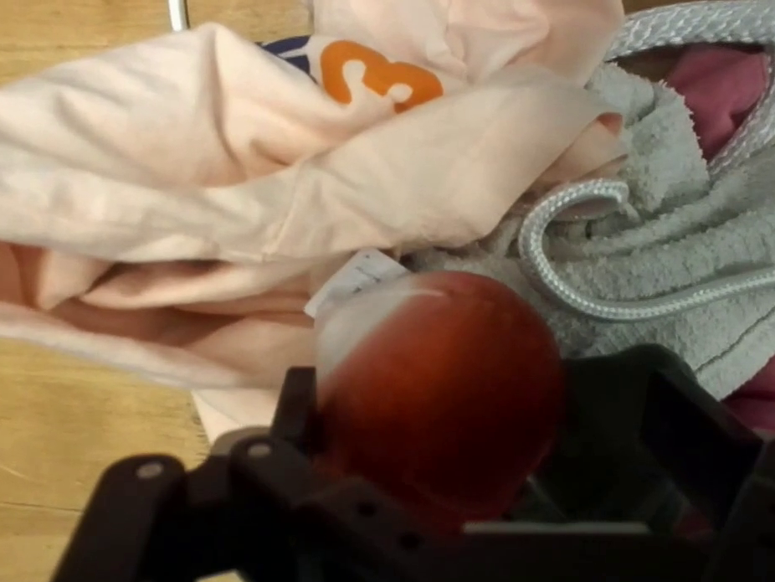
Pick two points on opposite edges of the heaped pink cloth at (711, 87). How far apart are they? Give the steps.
Real span: about 3.0 cm
Endpoints: (678, 63), (747, 114)
Span in the image = sqrt((747 - 678)^2 + (114 - 63)^2) = 86 px
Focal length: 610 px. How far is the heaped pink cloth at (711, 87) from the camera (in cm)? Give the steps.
Depth = focal length * real span / span in the image = 610 * 3.0 / 86 = 21.3 cm
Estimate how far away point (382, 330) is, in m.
0.148
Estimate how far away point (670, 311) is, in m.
0.187
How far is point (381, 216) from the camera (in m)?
0.164
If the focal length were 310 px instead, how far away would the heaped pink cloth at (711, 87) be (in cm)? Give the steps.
Depth = focal length * real span / span in the image = 310 * 3.0 / 86 = 10.8 cm
